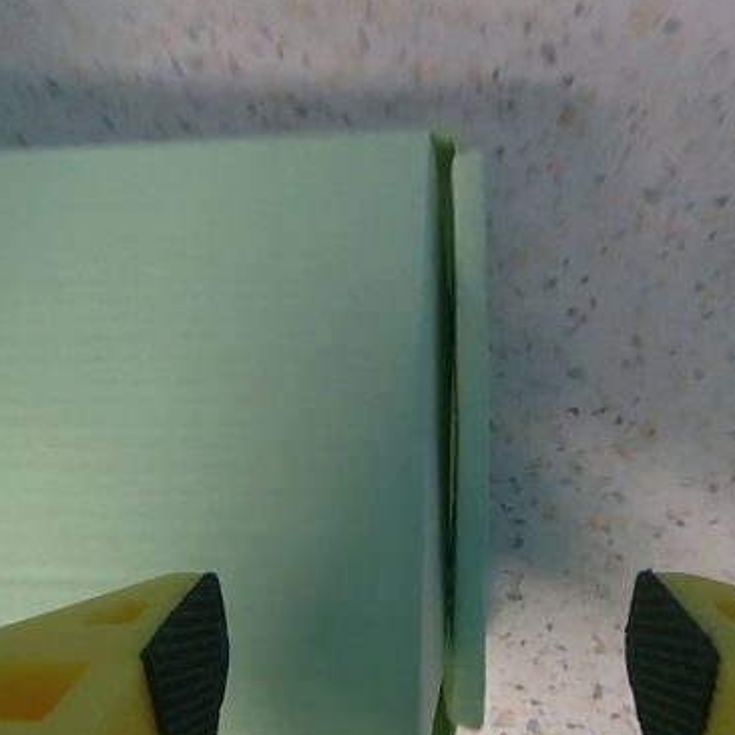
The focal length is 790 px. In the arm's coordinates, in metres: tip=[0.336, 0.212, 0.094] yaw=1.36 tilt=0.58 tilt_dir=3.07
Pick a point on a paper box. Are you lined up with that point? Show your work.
Paper box: pixel (79, 372)
Spot straight below the gripper: (449, 547)
Error right in the picture ≈ -0.064 m
Error up in the picture ≈ 0.031 m
Picture right, in the arm's axes = (cos(yaw), sin(yaw)) = (cos(1.36), sin(1.36)) = (0.209, 0.978)
Picture up, in the arm's axes = (-sin(yaw), cos(yaw)) = (-0.978, 0.209)
Move = error right × picture right + error up × picture up = -0.064 × (0.209, 0.978) + 0.031 × (-0.978, 0.209) = (-0.044, -0.056) m
New position = tip + move = (0.336, 0.212) + (-0.044, -0.056) = (0.292, 0.156) m
Distance to move = √((-0.044)² + (-0.056)²) = 0.071 m
Lined up (within 0.02 m)? 0.071 ≥ 0.02, so no
